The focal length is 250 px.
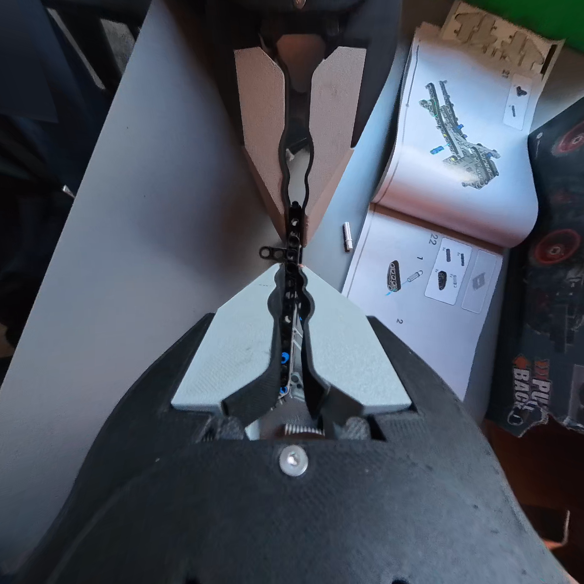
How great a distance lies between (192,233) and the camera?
20.7cm

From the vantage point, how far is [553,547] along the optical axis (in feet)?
0.670

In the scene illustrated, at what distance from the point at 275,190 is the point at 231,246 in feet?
0.253

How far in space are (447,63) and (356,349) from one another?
0.298 metres

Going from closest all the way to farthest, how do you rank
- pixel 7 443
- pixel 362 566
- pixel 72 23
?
pixel 362 566 → pixel 7 443 → pixel 72 23

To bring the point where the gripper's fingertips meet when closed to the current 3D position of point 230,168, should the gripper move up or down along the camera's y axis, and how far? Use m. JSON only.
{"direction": "up", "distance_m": 0.093}

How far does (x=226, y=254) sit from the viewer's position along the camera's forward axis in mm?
207

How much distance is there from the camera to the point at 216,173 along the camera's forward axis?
0.211 m

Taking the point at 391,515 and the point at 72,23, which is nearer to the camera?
the point at 391,515

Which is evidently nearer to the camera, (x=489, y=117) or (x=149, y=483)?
(x=149, y=483)

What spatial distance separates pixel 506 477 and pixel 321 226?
0.252 metres

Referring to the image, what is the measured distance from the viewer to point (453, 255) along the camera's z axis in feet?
0.700

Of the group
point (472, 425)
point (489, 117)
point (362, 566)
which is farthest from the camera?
point (489, 117)

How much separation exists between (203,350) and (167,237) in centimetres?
16.0

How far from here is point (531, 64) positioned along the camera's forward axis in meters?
0.233

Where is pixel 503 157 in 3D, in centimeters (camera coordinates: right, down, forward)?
(18.0, -11.5, 20.8)

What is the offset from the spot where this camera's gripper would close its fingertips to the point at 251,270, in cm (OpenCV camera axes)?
(-3.4, -0.4, 5.5)

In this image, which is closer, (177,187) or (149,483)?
(149,483)

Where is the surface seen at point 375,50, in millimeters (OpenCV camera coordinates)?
(39, -114, 116)

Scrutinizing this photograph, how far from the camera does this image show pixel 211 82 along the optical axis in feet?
0.709

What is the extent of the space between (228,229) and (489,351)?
0.250 metres

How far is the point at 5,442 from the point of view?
0.188m

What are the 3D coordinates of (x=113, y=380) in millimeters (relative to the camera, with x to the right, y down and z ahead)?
(-142, 70, 196)

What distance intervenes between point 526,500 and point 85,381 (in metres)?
0.358

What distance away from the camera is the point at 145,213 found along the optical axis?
0.675 feet

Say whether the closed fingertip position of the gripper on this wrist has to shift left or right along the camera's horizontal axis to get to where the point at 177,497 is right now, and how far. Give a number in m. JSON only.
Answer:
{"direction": "left", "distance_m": 0.020}

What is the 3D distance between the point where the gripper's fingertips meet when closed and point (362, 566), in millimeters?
129
